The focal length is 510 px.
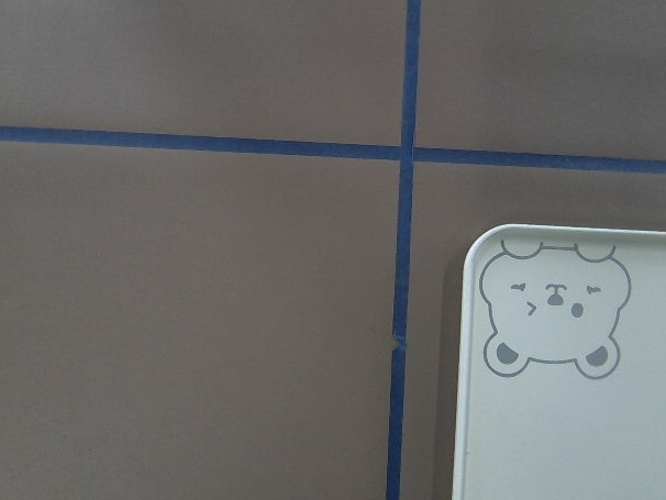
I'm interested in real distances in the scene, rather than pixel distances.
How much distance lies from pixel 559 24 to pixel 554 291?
195mm

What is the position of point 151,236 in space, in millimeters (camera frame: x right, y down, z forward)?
(-128, -9, 360)

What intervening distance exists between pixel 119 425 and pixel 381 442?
187 mm

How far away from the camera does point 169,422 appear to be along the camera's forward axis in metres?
0.362

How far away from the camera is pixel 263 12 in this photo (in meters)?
0.362

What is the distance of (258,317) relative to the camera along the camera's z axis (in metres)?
0.364

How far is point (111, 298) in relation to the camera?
1.178 feet

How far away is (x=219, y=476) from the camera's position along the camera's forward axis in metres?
0.364

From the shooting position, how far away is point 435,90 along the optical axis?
36.9 cm

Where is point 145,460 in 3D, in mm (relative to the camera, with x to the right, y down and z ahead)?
(-132, 149, 361)

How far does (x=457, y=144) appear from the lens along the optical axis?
14.58 inches

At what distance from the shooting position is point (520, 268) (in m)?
0.371

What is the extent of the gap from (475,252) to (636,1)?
0.223m

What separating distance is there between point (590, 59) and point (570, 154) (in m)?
0.071

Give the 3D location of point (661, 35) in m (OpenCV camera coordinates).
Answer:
(0.243, -0.159, 0.376)

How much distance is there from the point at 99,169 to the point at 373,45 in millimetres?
213

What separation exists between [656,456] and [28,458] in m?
0.454

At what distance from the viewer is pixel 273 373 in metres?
0.365
